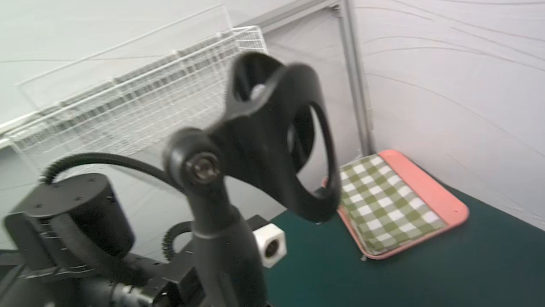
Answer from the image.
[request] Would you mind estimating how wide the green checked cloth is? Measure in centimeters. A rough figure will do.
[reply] 15
